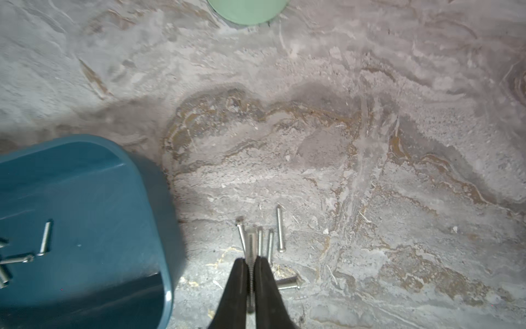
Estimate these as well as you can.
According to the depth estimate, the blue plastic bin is 20.3 cm from the camera.
